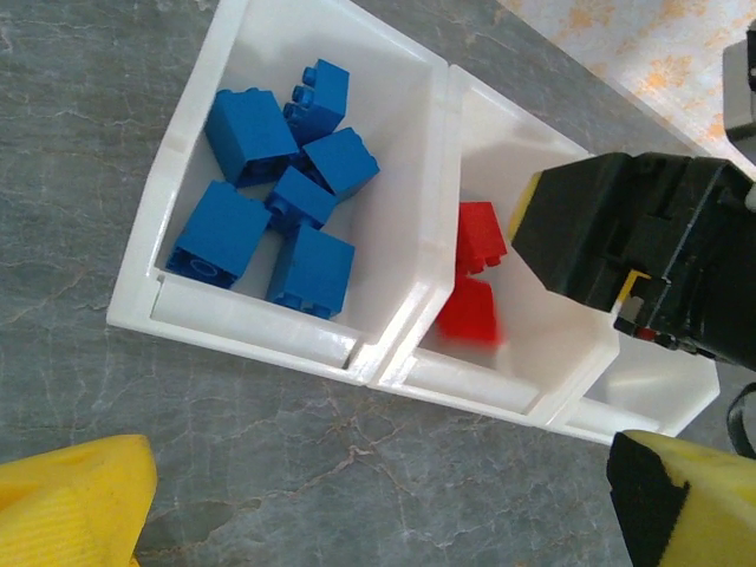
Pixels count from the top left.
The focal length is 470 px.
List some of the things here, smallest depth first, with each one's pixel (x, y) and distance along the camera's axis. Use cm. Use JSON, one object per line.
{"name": "blue toy block", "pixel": [221, 236], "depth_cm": 21.1}
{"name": "blue toy block", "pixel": [311, 273], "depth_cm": 22.9}
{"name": "white plastic bin", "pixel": [401, 226], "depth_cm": 23.1}
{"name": "blue toy block", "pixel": [249, 137], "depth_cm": 23.4}
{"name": "blue toy block", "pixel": [295, 200], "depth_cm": 23.6}
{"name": "blue toy block", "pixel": [318, 106], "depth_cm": 24.5}
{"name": "blue toy block", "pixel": [341, 161], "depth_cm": 26.0}
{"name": "white plastic bin", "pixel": [556, 347], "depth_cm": 27.6}
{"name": "red toy block", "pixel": [469, 315], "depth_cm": 28.7}
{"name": "red toy block", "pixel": [480, 240], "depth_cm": 29.7}
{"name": "white plastic bin", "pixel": [647, 386], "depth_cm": 34.2}

